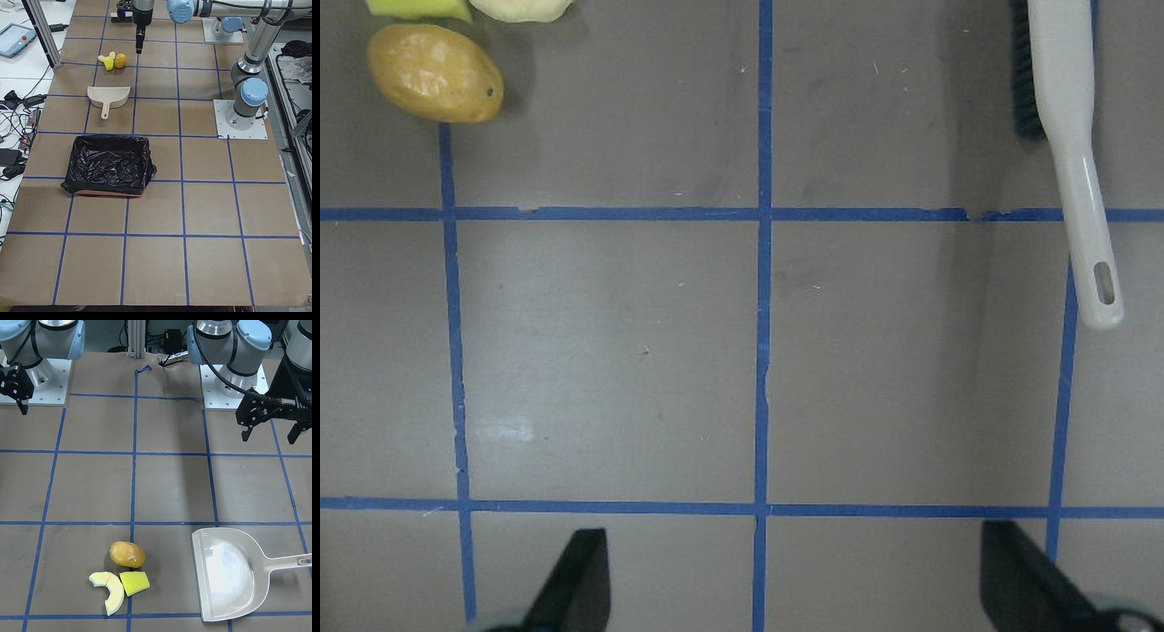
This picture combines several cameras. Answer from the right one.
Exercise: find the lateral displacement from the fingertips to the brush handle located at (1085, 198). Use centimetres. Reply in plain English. To line the gripper up with the brush handle located at (1085, 198), it needs to move 20.5 cm to the right.
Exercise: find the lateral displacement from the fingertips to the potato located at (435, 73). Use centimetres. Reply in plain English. To line the gripper up with the potato located at (435, 73), it needs to move 21.9 cm to the left.
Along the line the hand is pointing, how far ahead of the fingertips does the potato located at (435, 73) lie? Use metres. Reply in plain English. Projected onto the approach axis, the distance from the fingertips to the potato located at (435, 73) comes to 0.262 m.
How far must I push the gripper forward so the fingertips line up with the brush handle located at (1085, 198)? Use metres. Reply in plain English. Along the gripper's pointing direction, the brush handle located at (1085, 198) lies ahead of the fingertips by 0.248 m.
